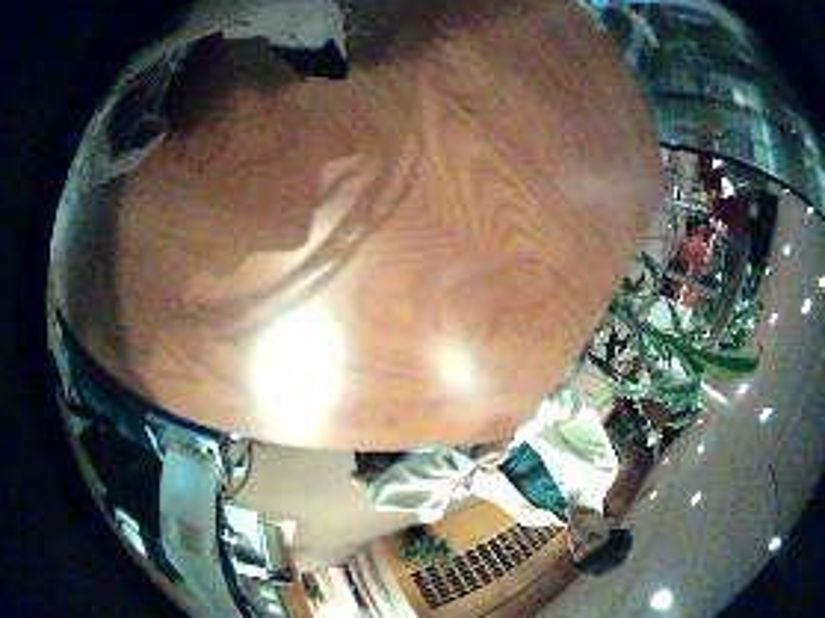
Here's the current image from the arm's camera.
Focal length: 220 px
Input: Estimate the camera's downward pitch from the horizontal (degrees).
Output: 58
